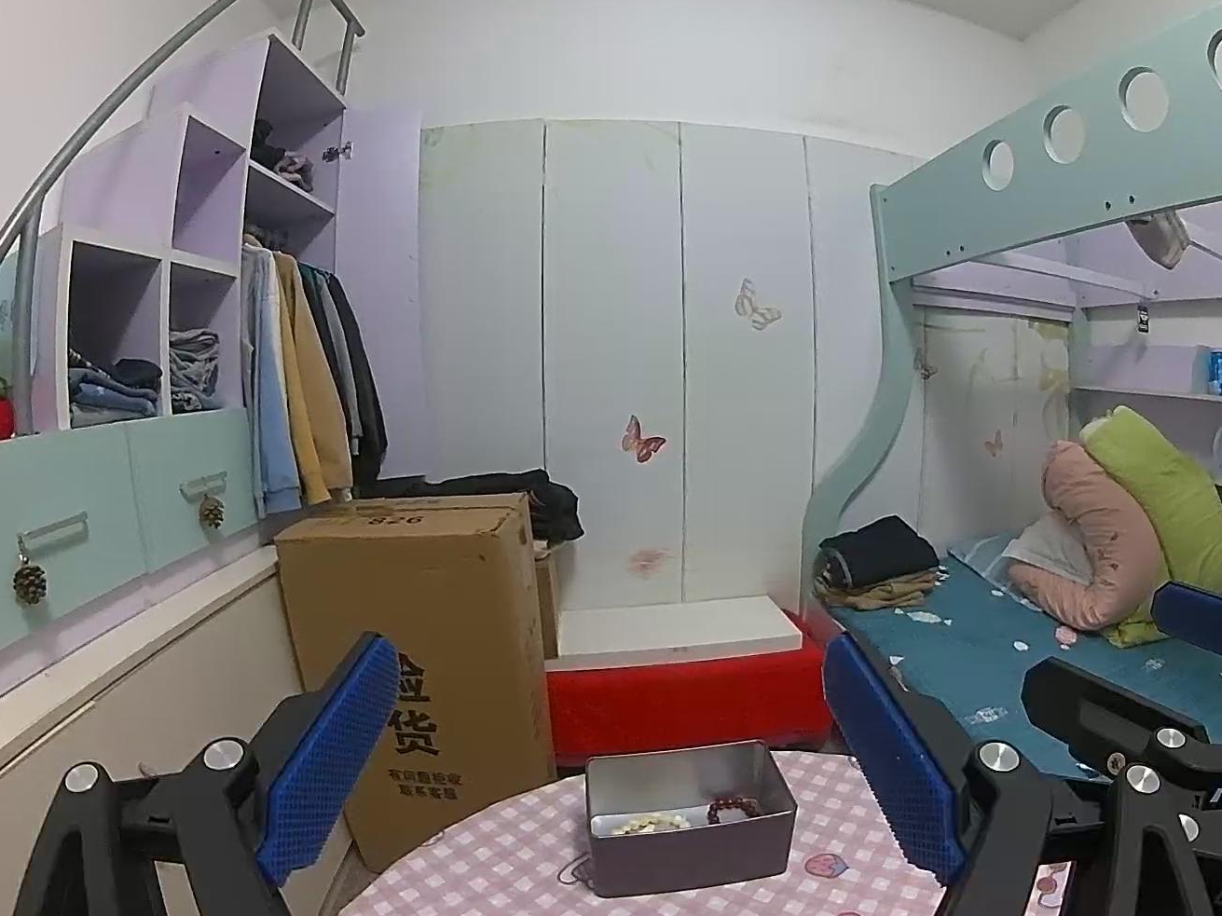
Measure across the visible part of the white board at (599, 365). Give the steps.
True span ~ 39.2 cm
Edges: (544, 366), (681, 364)
Span in pixels = sqrt((681 - 544)**2 + (366 - 364)**2) = 137 px
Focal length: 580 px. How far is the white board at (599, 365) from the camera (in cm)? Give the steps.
Distance from the camera = focal length * true span / span in pixels = 580 * 39.2 / 137 = 166.0 cm
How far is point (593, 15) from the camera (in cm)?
143.2
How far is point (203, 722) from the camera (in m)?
0.653
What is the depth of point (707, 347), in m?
1.628
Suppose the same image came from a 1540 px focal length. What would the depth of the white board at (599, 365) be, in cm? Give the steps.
Distance from the camera = focal length * true span / span in pixels = 1540 * 39.2 / 137 = 440.6 cm
